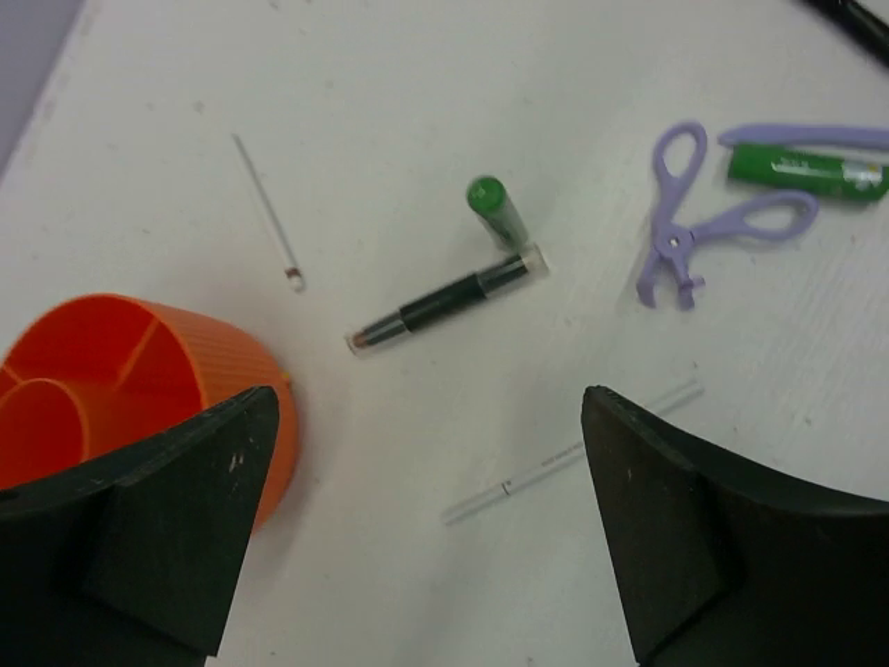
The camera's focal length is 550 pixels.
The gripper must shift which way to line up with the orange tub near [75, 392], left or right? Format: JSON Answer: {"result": "left"}
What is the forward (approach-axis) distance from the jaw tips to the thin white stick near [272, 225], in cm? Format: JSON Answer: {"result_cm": 20.4}
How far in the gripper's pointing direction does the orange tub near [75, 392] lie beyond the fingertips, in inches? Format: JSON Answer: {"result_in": 2.0}
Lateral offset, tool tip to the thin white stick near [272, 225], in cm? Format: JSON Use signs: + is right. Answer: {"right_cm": -11.0}
